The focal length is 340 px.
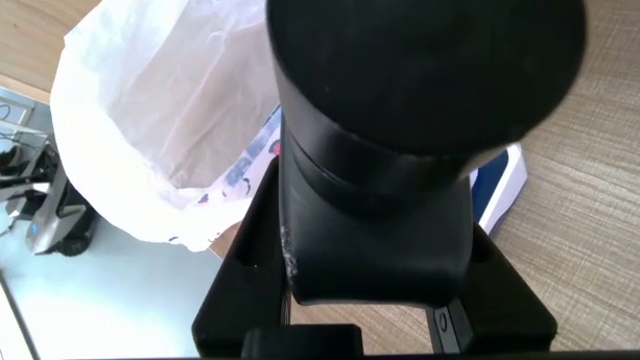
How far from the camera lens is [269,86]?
0.380 meters

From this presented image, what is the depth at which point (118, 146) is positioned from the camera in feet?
1.181

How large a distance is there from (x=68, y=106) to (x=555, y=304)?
446 mm

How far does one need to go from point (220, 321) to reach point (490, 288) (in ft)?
0.203

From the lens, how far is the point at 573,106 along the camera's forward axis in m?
0.231

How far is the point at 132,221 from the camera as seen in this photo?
0.324m

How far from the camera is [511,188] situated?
216mm

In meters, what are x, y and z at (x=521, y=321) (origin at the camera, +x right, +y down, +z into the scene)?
(0.044, 0.031, 0.073)

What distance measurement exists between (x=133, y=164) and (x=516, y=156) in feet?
1.111

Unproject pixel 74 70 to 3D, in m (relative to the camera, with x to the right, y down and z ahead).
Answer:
(-0.251, -0.112, 0.343)

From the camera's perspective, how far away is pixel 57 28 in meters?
0.580

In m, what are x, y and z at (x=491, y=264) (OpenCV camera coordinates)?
(0.043, 0.021, 0.085)

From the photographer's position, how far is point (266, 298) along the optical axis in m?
0.076

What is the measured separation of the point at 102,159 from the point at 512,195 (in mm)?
358

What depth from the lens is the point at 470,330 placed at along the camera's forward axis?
72mm

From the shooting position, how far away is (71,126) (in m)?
0.330
